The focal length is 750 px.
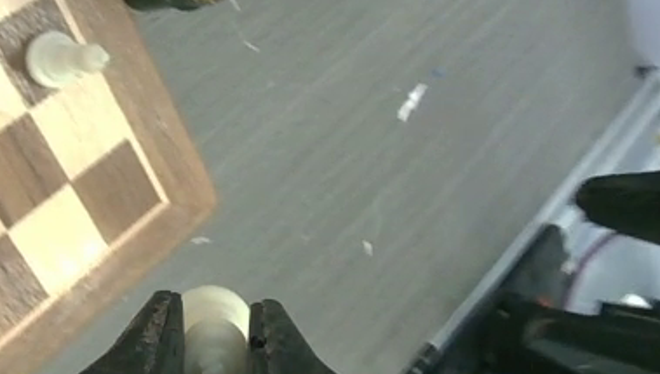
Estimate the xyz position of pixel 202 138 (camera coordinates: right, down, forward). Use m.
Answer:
(-0.060, -0.022, 0.345)

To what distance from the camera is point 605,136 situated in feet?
2.16

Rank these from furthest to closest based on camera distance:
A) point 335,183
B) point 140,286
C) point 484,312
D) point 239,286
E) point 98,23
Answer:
point 484,312 > point 335,183 > point 239,286 > point 140,286 > point 98,23

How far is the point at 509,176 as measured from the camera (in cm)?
55.2

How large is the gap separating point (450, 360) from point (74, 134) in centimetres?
32.7

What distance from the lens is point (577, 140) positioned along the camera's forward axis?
62.1 cm

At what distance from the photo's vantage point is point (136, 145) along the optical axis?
28.8cm

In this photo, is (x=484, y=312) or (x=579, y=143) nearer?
(x=484, y=312)

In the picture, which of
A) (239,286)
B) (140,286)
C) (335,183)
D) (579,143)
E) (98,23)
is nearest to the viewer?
(98,23)

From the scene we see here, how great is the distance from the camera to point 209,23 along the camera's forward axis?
1.121 ft

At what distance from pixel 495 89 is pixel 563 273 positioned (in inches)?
6.69

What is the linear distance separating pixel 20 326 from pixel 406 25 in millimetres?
284

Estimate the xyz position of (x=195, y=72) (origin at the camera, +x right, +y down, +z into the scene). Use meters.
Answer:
(-0.061, -0.052, 0.339)

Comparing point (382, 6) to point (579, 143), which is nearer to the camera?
point (382, 6)

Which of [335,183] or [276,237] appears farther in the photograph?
[335,183]

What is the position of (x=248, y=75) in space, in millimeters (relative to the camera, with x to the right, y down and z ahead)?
(-40, -53, 362)

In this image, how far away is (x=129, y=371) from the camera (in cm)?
9.7

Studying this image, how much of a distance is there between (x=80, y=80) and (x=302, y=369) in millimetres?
198

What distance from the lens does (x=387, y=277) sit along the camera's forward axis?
0.46 meters

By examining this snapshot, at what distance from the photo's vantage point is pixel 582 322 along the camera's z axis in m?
0.16

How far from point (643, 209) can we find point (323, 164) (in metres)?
0.25

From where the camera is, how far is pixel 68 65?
9.44 inches

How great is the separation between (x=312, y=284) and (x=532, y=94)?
0.24 metres
